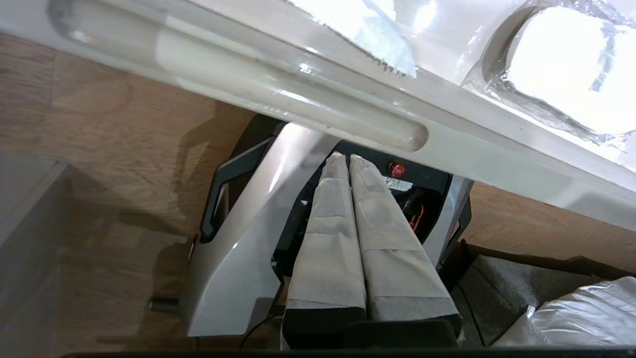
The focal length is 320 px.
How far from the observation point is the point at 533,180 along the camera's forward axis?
0.154 metres

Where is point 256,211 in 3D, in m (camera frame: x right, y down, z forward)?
(-0.104, 0.047, 0.540)

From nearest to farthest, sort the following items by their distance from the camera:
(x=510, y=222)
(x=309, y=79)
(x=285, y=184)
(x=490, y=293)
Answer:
(x=309, y=79) → (x=285, y=184) → (x=490, y=293) → (x=510, y=222)

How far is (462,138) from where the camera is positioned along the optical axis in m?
0.128

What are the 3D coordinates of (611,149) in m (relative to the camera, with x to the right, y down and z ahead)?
(0.444, -0.051, 0.483)

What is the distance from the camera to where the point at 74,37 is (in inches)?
3.11

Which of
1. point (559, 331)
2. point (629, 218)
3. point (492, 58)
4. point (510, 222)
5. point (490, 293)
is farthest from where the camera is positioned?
point (510, 222)

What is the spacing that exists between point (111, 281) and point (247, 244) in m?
0.504

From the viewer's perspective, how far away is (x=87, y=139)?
2.100ft

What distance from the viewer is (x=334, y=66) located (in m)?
0.131

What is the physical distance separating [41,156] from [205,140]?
0.313 meters

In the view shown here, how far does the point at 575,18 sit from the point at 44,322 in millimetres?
1097

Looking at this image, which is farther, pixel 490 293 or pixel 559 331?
pixel 490 293

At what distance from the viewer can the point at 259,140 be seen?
1.715 ft

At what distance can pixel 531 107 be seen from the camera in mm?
369

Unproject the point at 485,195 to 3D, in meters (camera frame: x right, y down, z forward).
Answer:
(0.547, 0.039, 1.047)

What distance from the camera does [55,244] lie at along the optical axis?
0.685m

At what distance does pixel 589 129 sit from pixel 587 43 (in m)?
0.130

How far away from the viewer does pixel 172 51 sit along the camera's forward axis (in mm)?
89

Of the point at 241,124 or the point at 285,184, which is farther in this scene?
the point at 241,124

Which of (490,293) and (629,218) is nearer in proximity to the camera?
(629,218)

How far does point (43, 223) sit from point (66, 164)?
0.128 m

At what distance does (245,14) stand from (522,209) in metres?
1.284
